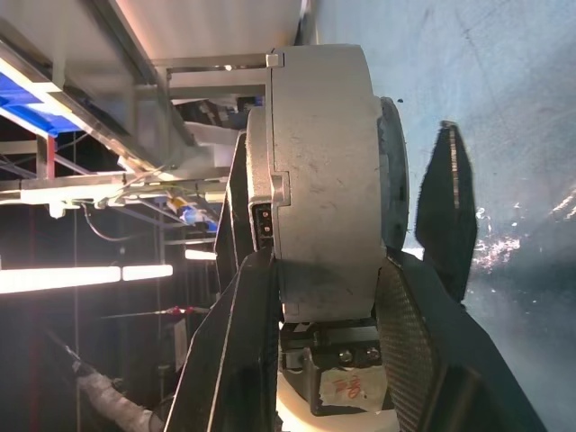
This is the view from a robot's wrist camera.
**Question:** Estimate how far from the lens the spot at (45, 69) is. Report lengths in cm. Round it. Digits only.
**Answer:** 48

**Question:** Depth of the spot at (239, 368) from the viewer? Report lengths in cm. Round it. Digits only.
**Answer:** 6

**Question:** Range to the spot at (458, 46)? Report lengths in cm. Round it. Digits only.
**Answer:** 20

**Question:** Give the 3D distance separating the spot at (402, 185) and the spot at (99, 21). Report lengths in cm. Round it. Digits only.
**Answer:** 76

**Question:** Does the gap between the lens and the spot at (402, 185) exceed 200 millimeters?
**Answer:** no

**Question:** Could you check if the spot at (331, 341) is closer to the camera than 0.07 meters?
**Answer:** no

